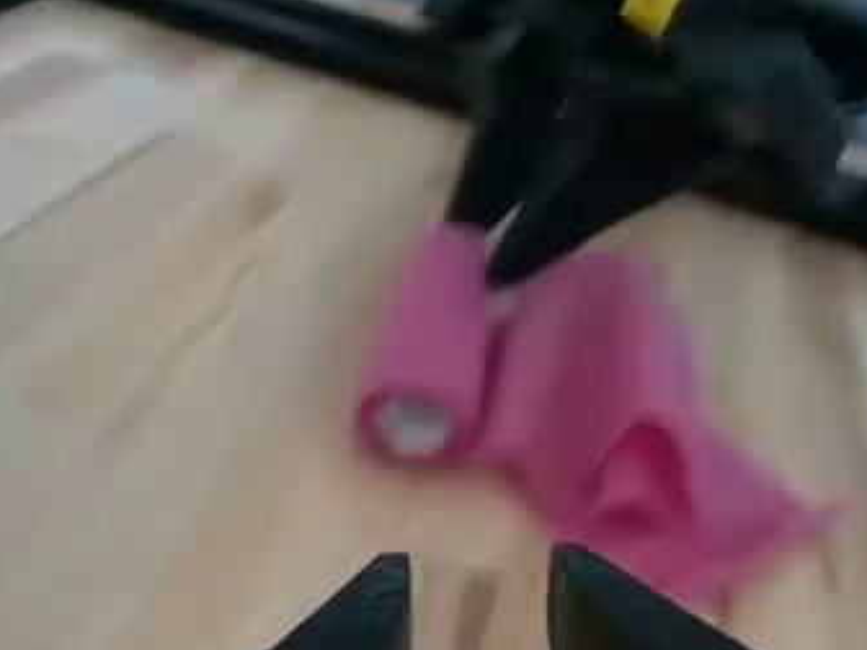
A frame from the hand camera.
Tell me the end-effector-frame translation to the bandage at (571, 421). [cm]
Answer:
5 cm right, 4 cm down and 18 cm forward.
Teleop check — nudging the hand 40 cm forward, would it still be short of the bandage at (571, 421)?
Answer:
No.
